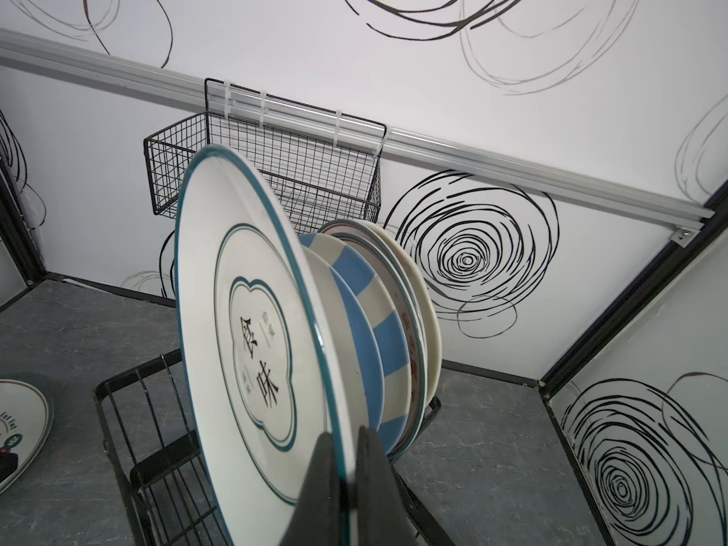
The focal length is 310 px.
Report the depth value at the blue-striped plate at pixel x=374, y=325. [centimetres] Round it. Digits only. 23
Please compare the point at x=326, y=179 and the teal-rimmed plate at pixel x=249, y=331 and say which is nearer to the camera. teal-rimmed plate at pixel x=249, y=331
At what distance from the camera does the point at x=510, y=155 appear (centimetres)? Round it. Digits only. 48
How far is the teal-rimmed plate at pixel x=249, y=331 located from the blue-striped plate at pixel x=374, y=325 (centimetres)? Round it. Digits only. 9
